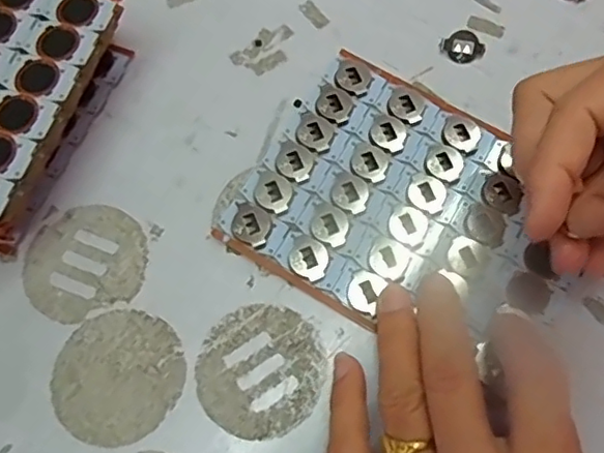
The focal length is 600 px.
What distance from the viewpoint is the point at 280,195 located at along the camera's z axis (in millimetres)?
276

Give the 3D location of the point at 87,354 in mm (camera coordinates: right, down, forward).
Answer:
(-91, 54, 262)

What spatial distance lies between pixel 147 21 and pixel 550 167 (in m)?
0.22

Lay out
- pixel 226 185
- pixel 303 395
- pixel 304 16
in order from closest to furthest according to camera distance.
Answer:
pixel 303 395 < pixel 226 185 < pixel 304 16

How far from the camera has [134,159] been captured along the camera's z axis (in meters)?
0.29

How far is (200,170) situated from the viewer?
0.29m

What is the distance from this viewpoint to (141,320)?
0.27 m

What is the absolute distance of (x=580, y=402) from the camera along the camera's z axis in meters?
0.25

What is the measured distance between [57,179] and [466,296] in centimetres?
19.6

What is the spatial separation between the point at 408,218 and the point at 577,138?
0.288 ft

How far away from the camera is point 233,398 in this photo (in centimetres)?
25.4

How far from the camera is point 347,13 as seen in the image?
317 mm

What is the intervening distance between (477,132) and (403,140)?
3.6 cm

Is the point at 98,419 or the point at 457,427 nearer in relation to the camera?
the point at 457,427

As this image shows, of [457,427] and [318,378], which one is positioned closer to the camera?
[457,427]

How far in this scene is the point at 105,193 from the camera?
287 millimetres

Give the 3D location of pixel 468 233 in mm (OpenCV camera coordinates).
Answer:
(76, 3, 270)

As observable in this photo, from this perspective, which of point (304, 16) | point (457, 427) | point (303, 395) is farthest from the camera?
point (304, 16)

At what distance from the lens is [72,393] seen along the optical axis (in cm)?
25.7

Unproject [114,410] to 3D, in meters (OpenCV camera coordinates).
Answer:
(-0.077, 0.075, 0.254)

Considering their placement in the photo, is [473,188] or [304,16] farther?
[304,16]

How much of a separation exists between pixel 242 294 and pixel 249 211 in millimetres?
37

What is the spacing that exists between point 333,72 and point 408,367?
152 mm
